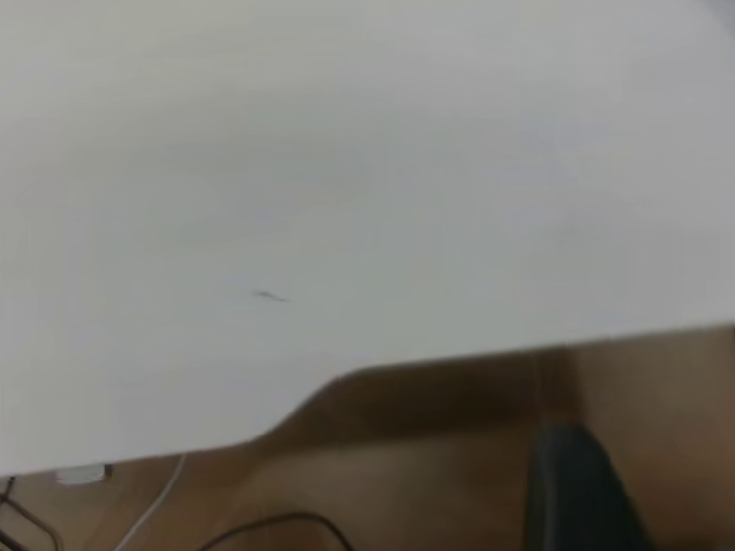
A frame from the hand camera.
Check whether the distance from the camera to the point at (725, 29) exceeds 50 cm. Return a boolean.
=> false
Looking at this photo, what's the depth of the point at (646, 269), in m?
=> about 0.367 m
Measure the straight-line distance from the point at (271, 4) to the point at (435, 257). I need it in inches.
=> about 4.9 in
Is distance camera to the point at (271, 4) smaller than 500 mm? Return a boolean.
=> true
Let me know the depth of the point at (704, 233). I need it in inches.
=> about 14.5 in
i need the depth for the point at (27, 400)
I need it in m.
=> about 0.345 m
